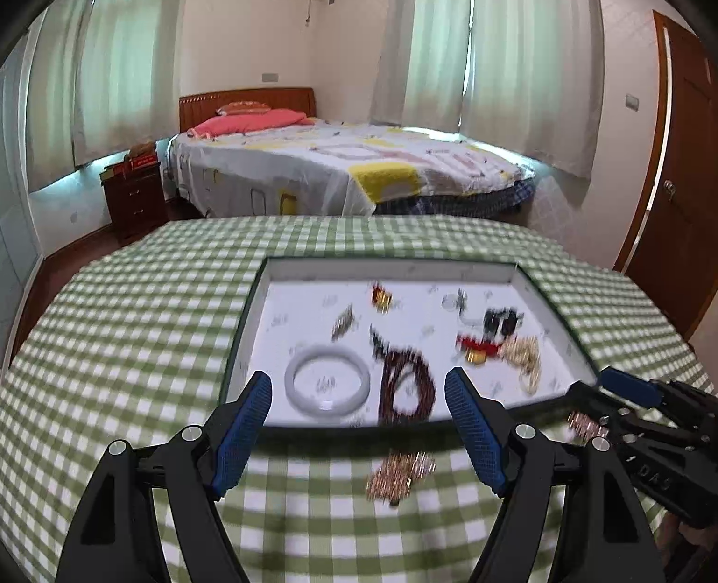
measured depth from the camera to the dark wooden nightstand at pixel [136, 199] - 147cm.
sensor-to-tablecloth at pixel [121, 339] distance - 24cm.
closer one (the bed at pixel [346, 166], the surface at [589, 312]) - The surface at [589, 312].
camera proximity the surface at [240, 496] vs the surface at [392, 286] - The surface at [240, 496].
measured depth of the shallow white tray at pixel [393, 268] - 34cm.
